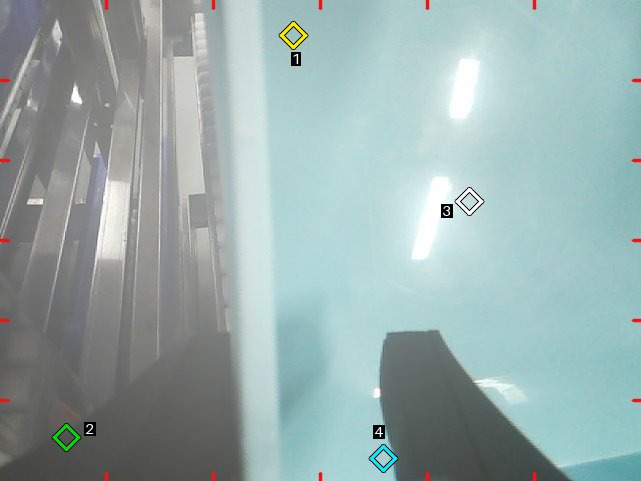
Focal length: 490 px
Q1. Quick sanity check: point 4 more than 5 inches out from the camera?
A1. yes

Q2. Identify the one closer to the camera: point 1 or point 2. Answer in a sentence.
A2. That would be point 2.

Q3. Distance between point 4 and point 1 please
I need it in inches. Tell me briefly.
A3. Roughly 5.8 inches.

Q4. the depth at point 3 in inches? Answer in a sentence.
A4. I'd say 6.8 inches.

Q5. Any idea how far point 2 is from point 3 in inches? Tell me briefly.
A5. About 5.5 inches.

